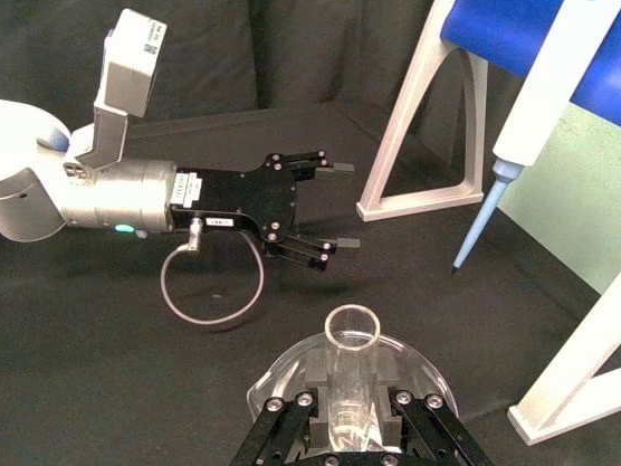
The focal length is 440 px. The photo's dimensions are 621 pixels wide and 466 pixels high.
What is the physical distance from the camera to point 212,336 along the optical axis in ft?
1.256

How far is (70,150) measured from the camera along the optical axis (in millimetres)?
299

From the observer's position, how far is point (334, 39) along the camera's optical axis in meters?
0.730

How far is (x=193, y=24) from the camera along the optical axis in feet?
2.125

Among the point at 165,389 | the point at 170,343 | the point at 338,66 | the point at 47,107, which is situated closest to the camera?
the point at 165,389

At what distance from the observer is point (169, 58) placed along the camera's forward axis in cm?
67.1

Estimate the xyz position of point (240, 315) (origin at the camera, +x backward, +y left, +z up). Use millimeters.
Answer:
(-391, 62, -73)

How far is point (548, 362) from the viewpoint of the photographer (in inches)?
14.53

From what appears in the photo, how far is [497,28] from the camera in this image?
1.132ft

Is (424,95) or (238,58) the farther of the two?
(424,95)

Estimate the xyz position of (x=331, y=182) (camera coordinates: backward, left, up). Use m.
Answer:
(-0.583, -0.028, 0.067)

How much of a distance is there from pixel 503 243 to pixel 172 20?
54.9 cm

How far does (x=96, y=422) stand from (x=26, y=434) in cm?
4.7

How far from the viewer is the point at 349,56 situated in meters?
0.753

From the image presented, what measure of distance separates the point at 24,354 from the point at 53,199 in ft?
0.465

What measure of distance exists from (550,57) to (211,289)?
1.090 ft

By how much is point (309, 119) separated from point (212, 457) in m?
0.565

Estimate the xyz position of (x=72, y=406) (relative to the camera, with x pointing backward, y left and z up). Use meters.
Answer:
(-0.331, 0.179, -0.130)

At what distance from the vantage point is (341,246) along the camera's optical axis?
343mm

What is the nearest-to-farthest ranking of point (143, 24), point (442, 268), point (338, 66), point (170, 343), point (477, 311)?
point (143, 24) → point (170, 343) → point (477, 311) → point (442, 268) → point (338, 66)

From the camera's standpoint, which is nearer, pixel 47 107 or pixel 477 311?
pixel 477 311

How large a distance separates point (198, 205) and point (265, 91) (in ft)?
1.573

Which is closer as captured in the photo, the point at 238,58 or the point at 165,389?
the point at 165,389
